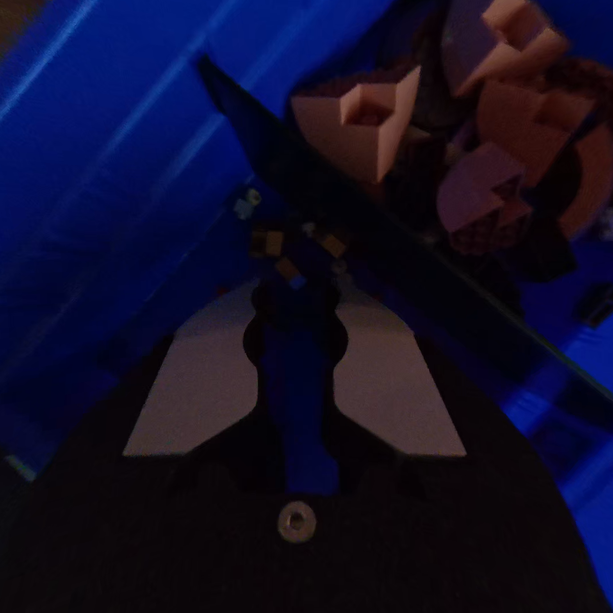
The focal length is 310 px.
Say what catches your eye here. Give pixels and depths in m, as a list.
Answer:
- dark divider (390, 221): 0.088 m
- blue bin (86, 132): 0.077 m

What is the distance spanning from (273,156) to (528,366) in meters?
0.122

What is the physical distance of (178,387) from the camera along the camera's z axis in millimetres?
76

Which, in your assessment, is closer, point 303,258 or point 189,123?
point 189,123

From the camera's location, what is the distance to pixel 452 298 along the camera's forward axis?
0.358 feet

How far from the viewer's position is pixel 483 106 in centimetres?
14.0

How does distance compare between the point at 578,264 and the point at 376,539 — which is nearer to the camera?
the point at 376,539

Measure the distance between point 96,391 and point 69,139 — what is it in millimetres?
116

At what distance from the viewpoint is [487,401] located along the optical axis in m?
0.075

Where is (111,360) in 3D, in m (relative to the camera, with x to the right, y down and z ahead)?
(-0.102, 0.028, 0.161)

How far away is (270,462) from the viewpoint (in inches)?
6.55

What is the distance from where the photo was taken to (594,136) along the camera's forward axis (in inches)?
5.66

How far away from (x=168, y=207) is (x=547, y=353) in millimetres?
139

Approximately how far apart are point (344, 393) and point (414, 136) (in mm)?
129

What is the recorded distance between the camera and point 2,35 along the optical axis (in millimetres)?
166

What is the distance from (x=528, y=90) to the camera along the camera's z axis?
13.0 centimetres

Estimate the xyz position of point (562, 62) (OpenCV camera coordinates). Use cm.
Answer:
(11.5, -11.0, 14.4)

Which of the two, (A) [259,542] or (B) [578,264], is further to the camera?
(B) [578,264]
